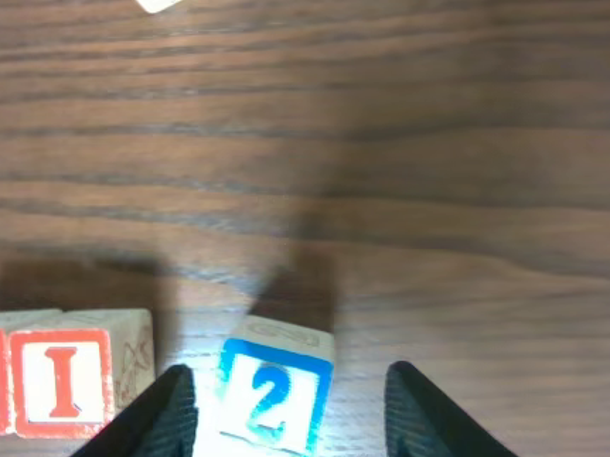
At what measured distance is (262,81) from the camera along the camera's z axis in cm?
15.1

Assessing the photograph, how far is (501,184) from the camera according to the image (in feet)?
0.482

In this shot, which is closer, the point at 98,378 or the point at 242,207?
the point at 98,378

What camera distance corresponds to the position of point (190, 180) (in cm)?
15.2

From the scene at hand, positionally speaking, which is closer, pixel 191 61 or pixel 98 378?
pixel 98 378

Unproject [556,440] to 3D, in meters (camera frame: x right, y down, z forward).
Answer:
(0.079, 0.067, 0.146)

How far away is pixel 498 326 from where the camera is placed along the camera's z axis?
0.147 metres

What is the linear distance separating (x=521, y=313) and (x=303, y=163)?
0.274ft

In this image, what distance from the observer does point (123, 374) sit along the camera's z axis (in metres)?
0.129

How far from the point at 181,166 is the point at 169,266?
3.4 centimetres

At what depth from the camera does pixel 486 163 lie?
5.80 inches

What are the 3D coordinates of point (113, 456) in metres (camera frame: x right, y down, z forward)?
(-0.026, 0.031, 0.060)

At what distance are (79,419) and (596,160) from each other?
6.71 inches

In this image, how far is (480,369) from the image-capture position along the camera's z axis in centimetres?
14.8

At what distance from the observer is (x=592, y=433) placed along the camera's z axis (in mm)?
146

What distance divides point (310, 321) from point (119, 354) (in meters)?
0.059

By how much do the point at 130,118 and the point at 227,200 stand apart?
44mm

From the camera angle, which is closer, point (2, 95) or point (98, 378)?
point (98, 378)

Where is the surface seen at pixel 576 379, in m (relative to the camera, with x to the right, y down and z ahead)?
(0.085, 0.047, 0.146)

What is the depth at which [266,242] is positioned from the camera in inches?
5.93

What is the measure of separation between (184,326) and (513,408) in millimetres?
109
